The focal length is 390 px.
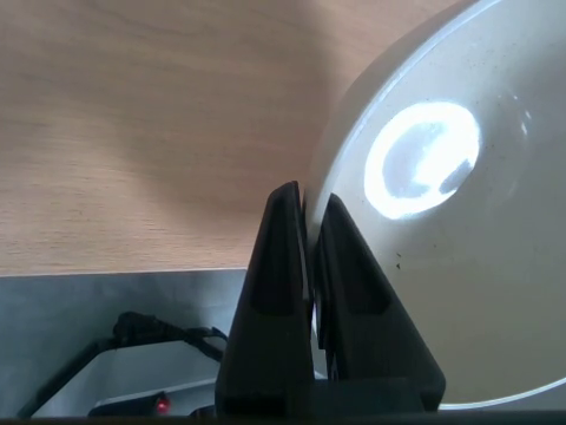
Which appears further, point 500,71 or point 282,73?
point 282,73

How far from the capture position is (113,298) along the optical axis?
34.23 inches

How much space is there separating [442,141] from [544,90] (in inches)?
1.53

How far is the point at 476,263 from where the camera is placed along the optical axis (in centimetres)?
16.6

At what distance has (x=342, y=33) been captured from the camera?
0.676 ft

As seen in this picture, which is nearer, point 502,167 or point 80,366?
point 502,167

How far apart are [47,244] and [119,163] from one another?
38mm

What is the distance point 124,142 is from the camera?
0.476 ft

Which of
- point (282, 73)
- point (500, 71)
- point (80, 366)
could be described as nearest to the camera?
point (500, 71)

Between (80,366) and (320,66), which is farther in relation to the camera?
(80,366)

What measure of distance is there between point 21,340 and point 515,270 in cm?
90.4

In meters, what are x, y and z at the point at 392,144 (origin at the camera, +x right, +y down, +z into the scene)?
(0.041, -0.026, 0.145)

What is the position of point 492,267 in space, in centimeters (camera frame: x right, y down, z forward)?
(9.0, 2.4, 16.4)

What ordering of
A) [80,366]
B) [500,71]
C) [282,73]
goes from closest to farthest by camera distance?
[500,71]
[282,73]
[80,366]

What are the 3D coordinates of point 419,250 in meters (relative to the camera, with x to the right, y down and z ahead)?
(0.059, 0.016, 0.165)

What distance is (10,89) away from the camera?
4.93 inches

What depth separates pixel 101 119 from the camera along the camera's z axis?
0.462 ft

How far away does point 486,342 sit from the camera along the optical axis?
15.2 cm

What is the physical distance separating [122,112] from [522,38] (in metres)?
0.142

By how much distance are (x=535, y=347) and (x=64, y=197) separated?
185mm

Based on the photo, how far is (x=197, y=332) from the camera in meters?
0.955

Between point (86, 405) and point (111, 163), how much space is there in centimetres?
81.1

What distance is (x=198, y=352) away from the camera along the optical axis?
900mm
